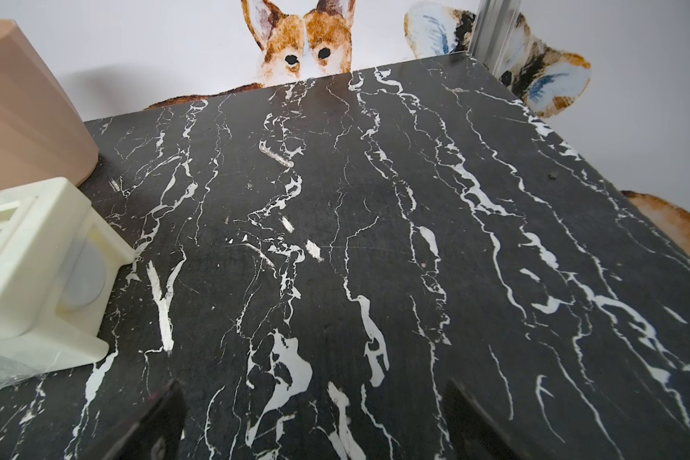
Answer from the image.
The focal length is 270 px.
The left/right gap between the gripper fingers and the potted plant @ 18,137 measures 27 cm left.
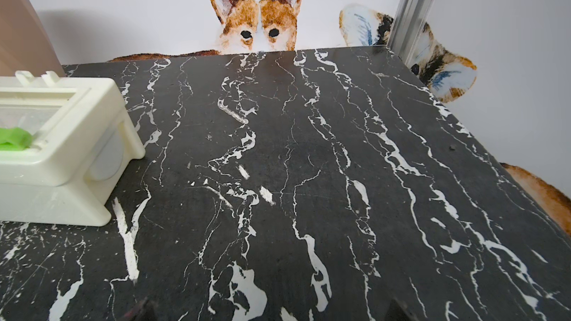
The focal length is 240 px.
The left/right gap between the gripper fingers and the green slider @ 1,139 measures 15 cm left.
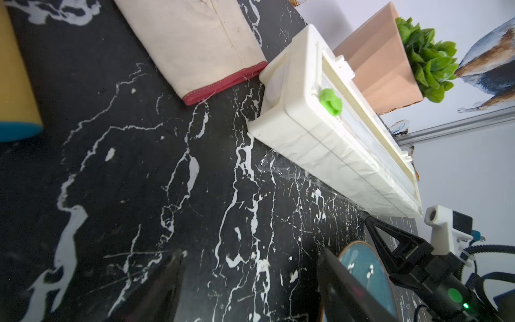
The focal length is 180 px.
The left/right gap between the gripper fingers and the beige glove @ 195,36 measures 5 cm left.
